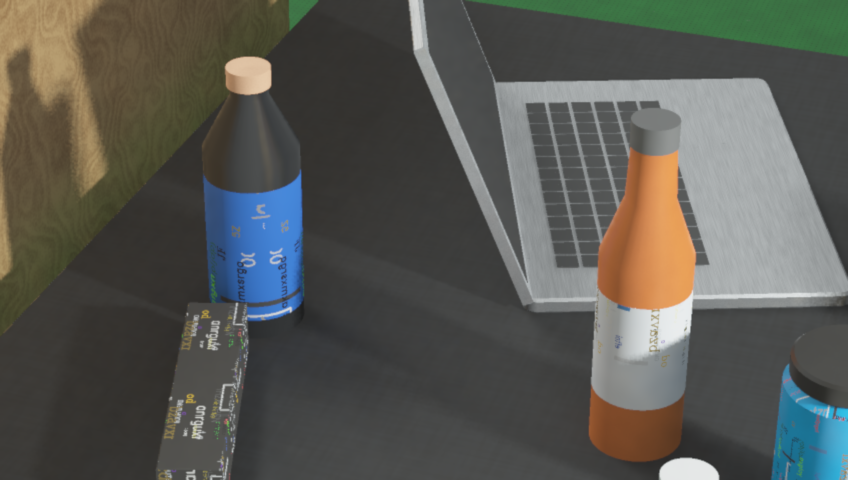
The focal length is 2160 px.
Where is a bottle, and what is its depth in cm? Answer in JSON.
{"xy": [254, 204], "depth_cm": 145.4}
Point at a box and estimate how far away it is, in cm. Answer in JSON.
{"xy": [205, 394], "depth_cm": 138.2}
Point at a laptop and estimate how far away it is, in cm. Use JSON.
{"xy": [577, 169], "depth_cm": 169.6}
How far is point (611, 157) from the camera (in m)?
1.713
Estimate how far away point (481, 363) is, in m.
1.483
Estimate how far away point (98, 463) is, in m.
1.381
